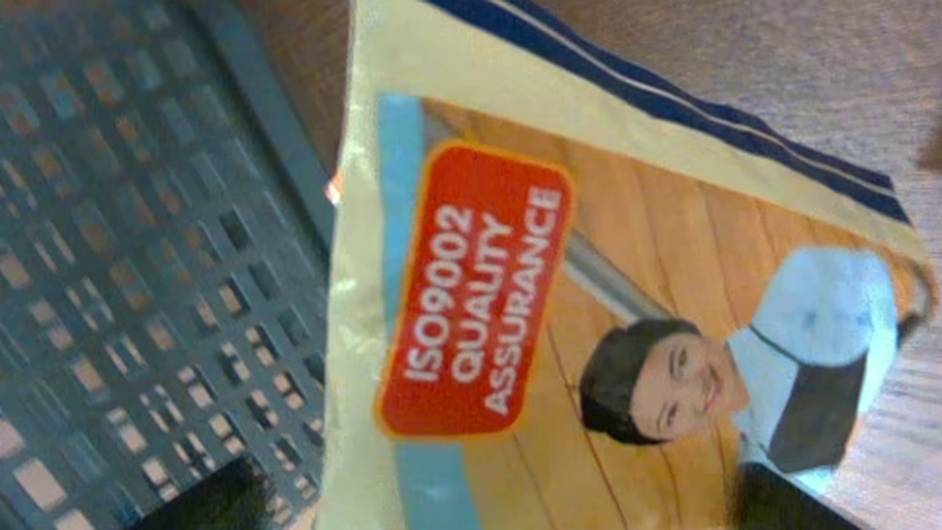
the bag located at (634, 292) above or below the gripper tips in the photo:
above
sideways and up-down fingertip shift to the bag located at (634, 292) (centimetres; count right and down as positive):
[1.8, -3.3]
